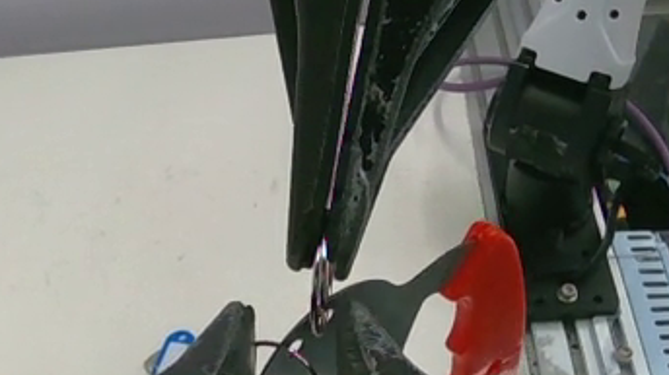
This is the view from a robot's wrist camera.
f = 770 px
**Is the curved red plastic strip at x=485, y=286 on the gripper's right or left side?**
My answer: right.

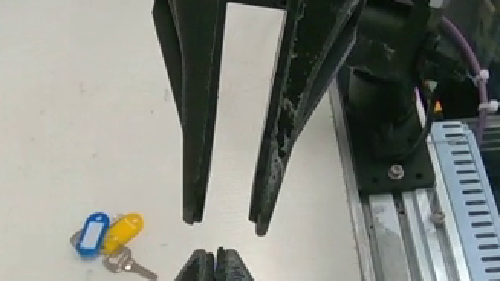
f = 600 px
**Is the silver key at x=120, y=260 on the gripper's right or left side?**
My answer: left.

